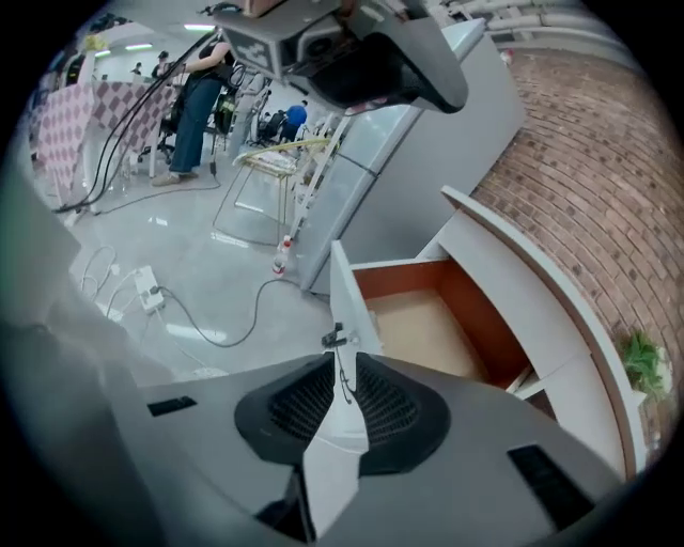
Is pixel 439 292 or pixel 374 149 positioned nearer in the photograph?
pixel 439 292

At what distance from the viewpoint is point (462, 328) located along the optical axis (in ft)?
1.062

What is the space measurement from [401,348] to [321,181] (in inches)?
41.08

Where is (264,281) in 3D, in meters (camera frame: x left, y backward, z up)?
(0.430, -0.815, -0.043)

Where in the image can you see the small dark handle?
(335,340)

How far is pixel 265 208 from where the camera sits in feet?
4.323

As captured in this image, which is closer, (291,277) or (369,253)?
(369,253)

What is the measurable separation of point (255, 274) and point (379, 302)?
733 millimetres

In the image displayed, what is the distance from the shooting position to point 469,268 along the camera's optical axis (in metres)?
0.240

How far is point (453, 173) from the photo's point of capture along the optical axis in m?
0.563

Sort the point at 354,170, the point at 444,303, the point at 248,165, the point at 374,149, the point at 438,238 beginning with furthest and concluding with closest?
the point at 248,165 > the point at 354,170 > the point at 374,149 > the point at 444,303 > the point at 438,238

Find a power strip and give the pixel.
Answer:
(144, 287)

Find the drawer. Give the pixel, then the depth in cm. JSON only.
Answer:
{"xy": [428, 331], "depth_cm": 31.6}

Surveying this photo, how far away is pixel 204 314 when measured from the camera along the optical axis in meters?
0.539

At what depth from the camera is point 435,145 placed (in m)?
0.465

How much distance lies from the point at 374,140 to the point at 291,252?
83.8 centimetres

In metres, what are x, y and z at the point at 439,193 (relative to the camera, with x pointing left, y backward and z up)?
(-0.433, -0.630, 0.363)

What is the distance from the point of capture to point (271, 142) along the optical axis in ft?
10.416

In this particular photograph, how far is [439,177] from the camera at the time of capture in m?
0.569

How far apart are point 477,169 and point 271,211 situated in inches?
59.50
